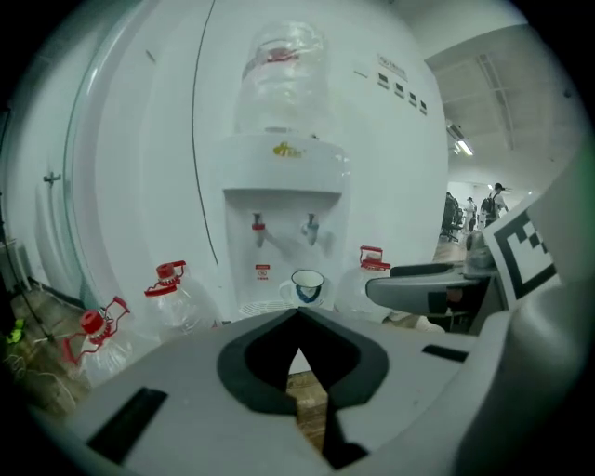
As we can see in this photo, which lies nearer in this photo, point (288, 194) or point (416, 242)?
point (288, 194)

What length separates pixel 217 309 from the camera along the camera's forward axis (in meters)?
0.53

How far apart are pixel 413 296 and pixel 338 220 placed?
9.60 inches

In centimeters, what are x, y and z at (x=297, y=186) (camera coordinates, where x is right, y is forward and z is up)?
(0.0, 26.5, 10.3)

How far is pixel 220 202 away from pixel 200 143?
0.36 metres

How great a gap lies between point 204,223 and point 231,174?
0.35m

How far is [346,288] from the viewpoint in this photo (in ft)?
1.87

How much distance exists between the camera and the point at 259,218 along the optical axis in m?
0.25

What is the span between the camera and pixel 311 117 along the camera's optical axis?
0.948 ft

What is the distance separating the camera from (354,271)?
22.54 inches

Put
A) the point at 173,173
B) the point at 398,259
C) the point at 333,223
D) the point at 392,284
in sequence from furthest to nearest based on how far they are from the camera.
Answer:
1. the point at 398,259
2. the point at 173,173
3. the point at 333,223
4. the point at 392,284

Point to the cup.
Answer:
(307,285)

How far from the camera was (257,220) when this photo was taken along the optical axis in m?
0.25

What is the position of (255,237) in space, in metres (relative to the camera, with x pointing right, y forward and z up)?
(-0.083, 0.264, 0.002)

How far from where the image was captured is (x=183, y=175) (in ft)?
1.31

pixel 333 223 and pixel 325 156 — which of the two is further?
pixel 333 223

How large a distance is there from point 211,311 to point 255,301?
0.983 ft

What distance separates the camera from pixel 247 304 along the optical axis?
0.35 metres
